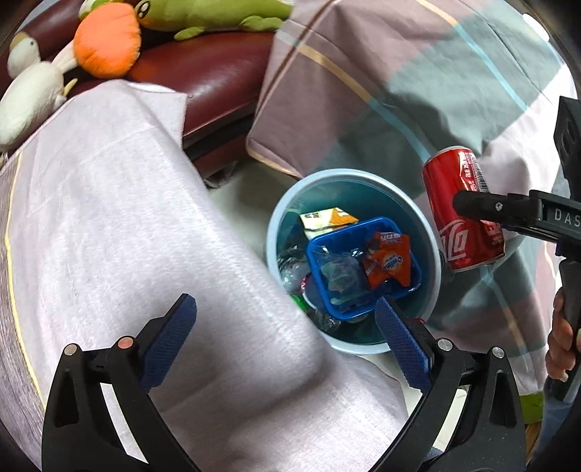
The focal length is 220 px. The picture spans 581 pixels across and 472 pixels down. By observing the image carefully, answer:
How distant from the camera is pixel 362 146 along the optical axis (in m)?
0.321

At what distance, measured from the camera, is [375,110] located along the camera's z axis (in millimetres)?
258

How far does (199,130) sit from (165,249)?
0.372m

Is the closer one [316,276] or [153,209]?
[153,209]

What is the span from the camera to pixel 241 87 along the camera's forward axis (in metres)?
0.430

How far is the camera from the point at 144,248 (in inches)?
5.78

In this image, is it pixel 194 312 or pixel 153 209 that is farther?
pixel 153 209

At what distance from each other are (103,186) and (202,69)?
1.402ft

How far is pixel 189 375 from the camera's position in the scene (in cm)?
11.7

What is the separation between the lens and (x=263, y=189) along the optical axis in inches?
30.80

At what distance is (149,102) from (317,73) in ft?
1.023

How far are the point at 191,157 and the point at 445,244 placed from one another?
21.93 inches

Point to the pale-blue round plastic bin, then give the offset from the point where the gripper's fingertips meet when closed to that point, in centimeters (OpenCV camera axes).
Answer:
(434,254), offset (20.5, -1.0, 12.5)

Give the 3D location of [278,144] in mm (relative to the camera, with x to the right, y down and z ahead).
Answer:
(-11, -161, 368)

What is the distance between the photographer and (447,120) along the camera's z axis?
20.1cm

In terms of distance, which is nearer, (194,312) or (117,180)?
(194,312)

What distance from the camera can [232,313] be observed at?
0.140 metres

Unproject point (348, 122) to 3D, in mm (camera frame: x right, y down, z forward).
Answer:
(99, -176, 305)

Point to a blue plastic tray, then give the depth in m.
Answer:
(320, 254), 0.307 m
